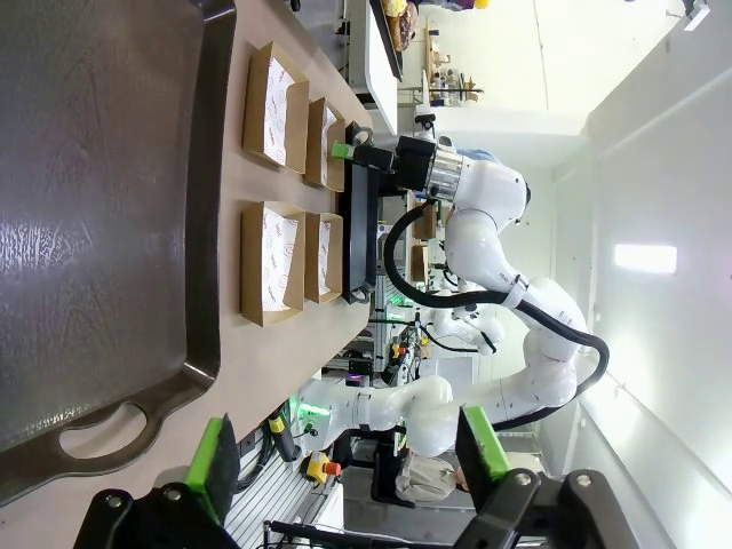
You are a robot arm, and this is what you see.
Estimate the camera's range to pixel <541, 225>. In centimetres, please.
459.8 cm
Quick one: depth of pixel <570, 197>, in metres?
4.334 m
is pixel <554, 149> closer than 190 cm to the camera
no
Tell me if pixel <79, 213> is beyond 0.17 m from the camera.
yes
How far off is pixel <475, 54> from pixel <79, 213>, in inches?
191.3 in
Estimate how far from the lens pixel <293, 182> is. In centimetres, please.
59.2 cm
